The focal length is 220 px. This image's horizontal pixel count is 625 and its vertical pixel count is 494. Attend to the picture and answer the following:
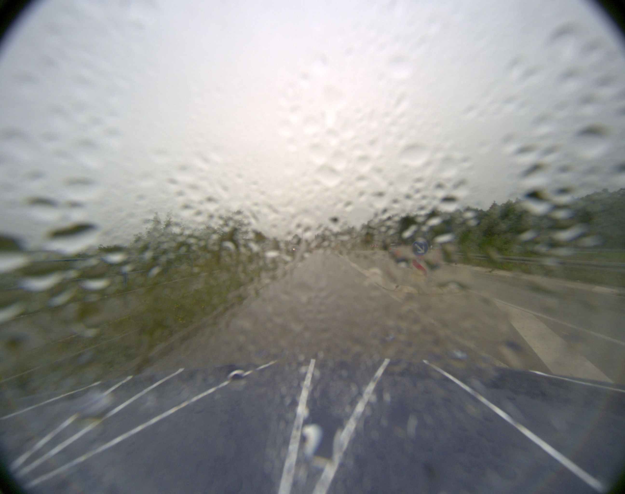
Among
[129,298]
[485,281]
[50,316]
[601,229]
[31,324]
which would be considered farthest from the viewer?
[601,229]

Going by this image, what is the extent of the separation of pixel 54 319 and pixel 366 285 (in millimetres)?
9481

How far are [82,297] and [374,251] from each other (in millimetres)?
37551

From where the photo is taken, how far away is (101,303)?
6.57 metres

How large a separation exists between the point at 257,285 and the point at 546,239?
74.3 m

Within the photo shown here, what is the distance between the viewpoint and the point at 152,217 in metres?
13.7

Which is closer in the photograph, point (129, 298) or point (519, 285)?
point (129, 298)

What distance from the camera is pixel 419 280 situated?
777 cm

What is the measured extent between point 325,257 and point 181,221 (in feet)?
57.0

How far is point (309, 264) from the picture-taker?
1868 centimetres

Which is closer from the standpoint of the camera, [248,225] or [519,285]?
[519,285]

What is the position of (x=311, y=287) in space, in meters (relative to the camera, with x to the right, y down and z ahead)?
(-0.10, 1.60, 9.29)

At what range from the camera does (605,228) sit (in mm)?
50415

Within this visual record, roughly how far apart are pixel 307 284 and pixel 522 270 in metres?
11.7

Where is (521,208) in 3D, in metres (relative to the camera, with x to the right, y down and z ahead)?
(53.62, -10.48, 56.53)

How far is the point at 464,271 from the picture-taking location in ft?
45.3

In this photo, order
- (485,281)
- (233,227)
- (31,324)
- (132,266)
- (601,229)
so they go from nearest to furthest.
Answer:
(31,324)
(485,281)
(132,266)
(233,227)
(601,229)

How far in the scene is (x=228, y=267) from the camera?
15.6 m

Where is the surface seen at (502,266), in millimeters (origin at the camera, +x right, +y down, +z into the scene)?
(11037, 1014, 12814)

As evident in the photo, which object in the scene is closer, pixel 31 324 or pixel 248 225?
pixel 31 324

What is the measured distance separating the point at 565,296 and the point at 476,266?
27.0 ft

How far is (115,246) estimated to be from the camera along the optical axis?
13285 mm

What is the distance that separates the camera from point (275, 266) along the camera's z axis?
1351 cm
